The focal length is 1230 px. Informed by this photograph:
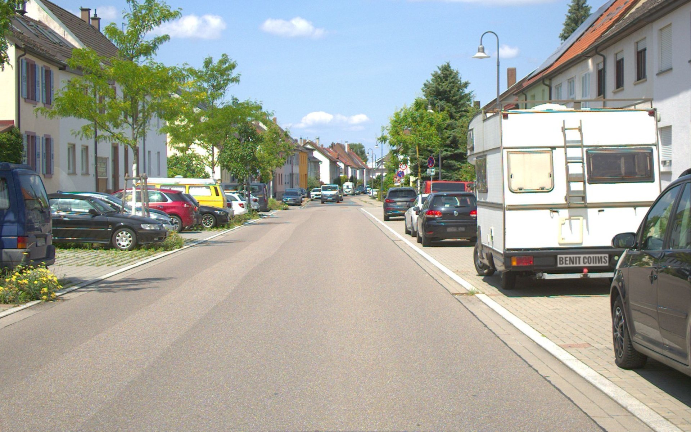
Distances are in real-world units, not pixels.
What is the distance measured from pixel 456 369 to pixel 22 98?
129ft

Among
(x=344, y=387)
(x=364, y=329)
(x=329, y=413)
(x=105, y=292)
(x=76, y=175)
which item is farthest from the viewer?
(x=76, y=175)

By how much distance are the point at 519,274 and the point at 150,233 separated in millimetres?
15416

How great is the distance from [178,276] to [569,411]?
14.4 m

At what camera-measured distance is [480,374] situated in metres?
10.5

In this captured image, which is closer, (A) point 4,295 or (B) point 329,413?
(B) point 329,413

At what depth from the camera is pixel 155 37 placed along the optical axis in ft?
111

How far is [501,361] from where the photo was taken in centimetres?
1112

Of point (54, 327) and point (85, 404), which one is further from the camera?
point (54, 327)

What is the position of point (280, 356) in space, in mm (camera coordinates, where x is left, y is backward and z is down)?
(574, -11343, 1326)

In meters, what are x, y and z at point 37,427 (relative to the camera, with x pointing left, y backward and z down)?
(2.01, -8.09, 1.41)

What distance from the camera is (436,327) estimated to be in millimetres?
13900

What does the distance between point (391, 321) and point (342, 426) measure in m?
6.51

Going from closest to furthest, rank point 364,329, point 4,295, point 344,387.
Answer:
point 344,387 → point 364,329 → point 4,295

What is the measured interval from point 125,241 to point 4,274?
1323cm

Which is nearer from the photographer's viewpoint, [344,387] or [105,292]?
[344,387]

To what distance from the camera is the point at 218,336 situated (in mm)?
13036

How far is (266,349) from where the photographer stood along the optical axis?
12.0 metres

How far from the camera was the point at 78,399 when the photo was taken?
30.0ft

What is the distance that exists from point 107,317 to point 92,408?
6.43 m

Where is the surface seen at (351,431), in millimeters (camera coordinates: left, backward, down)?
(-52, -7941, 1409)

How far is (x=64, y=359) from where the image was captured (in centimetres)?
1152

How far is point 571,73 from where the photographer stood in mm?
56024
